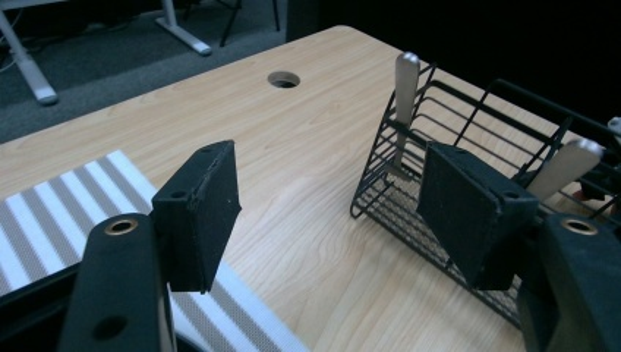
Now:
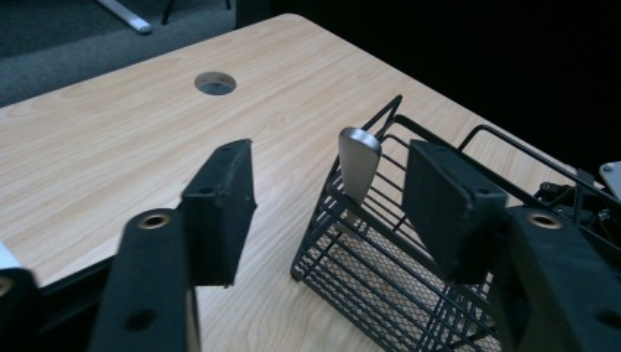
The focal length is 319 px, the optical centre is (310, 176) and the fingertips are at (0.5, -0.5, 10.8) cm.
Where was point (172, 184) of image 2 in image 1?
[256, 149]
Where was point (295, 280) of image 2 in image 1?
[353, 217]
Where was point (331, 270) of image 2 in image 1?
[388, 206]
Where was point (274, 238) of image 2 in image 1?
[336, 188]
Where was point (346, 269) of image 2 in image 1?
[399, 205]
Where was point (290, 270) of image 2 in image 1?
[350, 209]
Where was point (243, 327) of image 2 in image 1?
[316, 245]
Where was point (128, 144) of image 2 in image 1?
[222, 121]
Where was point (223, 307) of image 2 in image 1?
[299, 231]
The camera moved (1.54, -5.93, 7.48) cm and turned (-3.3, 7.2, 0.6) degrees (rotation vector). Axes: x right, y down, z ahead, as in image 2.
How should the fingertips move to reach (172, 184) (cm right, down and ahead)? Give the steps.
Same point in image 1: (256, 149)
Lens distortion: small
Corrected for the turn = (256, 149) rotated by (3.3, -7.2, -0.6) degrees = (213, 130)
Disparity in y = 130 - 184 = -54 px
Pixels from centre = 130 - 176 = -46 px
Depth = (focal length * move down - pixels from centre * move ahead) / disparity = (319 * (-5.93) - (-46) * 7.48) / (-54) = (-1891.67 - (-344.08)) / (-54) = -1547.59 / (-54) = 28.7 cm
Right of the camera = (x - centre x) * depth / focal length = (172 - 310) * 28.7 / 319 = -12.4 cm
Down from the camera = (y - centre y) * depth / focal length = (184 - 176) * 28.7 / 319 = 0.7 cm
Offset = (right, down, depth) - fingertips = (-12.4, 0.7, 28.7) - (0.5, -0.5, 10.8) = (-12.9, 1.2, 17.9) cm
If I closed now, would that point be between the fingertips? no
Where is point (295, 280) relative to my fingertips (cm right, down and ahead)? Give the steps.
Same point in image 1: (353, 217)
Lens distortion: small
Corrected for the turn = (353, 217) rotated by (3.3, -7.2, -0.6) degrees = (313, 198)
Disparity in y = 198 - 280 = -82 px
Pixels from centre = 198 - 176 = 22 px
Depth = (focal length * move down - pixels from centre * move ahead) / disparity = (319 * (-5.93) - 22 * 7.48) / (-82) = (-1891.67 - 164.56) / (-82) = -2056.23 / (-82) = 25.1 cm
Right of the camera = (x - centre x) * depth / focal length = (295 - 310) * 25.1 / 319 = -1.2 cm
Down from the camera = (y - centre y) * depth / focal length = (280 - 176) * 25.1 / 319 = 8.2 cm
Offset = (right, down, depth) - fingertips = (-1.2, 8.2, 25.1) - (0.5, -0.5, 10.8) = (-1.7, 8.7, 14.3) cm
If I closed now, would that point be between the fingertips? no
